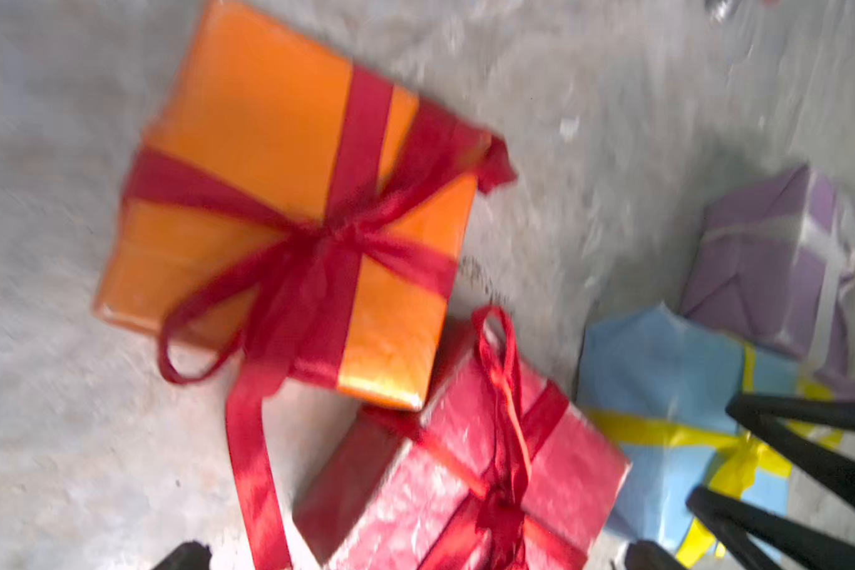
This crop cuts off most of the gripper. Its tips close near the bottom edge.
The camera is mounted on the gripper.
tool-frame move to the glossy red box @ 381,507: 1.6 cm to the left, 7.1 cm down, 7.3 cm forward.
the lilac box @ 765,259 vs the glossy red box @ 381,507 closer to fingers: The glossy red box.
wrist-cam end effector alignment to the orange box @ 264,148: 6.2 cm to the left, 6.8 cm up.
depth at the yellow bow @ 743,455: 26.5 cm.
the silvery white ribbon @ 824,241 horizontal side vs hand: Right.
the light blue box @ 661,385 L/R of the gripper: Right.
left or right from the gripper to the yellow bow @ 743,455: Right.
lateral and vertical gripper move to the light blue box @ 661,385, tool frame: 15.2 cm to the right, 6.4 cm down.
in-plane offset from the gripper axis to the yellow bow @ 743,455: 20.6 cm to the right, 10.4 cm down.
